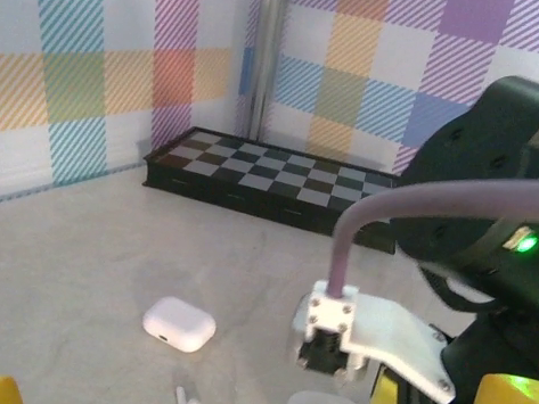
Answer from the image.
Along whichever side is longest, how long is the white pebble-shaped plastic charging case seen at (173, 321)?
2.2 inches
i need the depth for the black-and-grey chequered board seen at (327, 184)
24.9 inches
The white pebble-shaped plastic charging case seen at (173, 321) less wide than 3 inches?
yes
